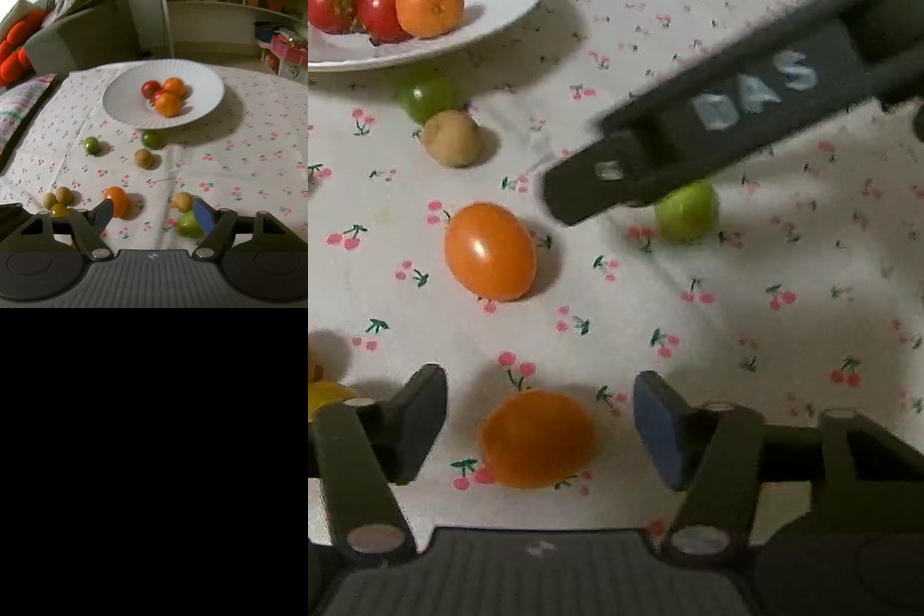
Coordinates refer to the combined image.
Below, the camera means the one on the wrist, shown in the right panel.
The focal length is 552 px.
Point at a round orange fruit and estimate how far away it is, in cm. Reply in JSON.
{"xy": [538, 449], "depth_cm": 15.4}
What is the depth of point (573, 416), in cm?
16.2
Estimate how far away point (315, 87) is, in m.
0.281
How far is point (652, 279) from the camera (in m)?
0.221
